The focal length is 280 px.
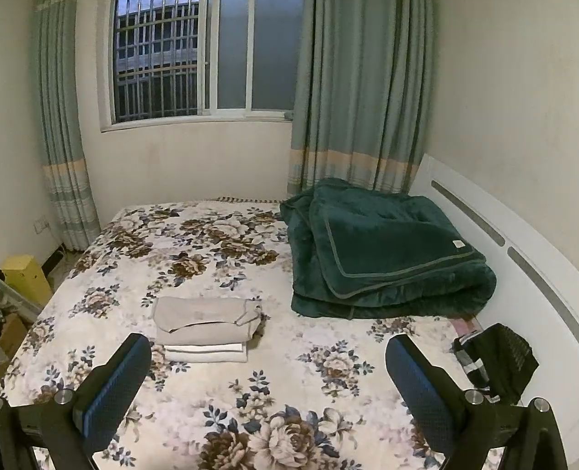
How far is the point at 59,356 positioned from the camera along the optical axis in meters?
0.712

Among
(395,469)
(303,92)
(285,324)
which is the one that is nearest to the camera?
(395,469)

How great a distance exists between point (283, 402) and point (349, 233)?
678 mm

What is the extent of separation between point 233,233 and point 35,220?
1.801 metres

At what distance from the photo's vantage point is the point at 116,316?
93.5cm

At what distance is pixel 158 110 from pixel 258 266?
148.7 cm

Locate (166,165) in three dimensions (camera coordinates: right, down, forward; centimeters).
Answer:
(-91.5, -54.2, 193.7)

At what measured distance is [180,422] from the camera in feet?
2.055

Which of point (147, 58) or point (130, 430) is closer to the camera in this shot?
point (130, 430)

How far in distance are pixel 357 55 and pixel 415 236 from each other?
1195mm

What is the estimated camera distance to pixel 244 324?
946 mm

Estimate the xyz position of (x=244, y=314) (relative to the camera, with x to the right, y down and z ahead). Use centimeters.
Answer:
(-15.9, 28.6, 97.7)

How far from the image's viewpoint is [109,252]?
4.235 ft

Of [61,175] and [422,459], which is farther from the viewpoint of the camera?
[61,175]

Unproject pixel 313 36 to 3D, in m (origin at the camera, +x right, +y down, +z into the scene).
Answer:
(0.177, -1.250, 1.445)

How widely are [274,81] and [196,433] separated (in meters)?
1.971

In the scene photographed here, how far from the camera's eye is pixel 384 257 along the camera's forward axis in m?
1.055

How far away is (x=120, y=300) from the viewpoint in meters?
1.013

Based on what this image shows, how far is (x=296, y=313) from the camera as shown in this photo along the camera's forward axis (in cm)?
107.1

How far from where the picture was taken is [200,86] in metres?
1.737

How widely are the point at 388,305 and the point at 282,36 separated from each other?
5.819 feet

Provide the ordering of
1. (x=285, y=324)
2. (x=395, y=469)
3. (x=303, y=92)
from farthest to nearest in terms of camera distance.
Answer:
(x=303, y=92), (x=285, y=324), (x=395, y=469)
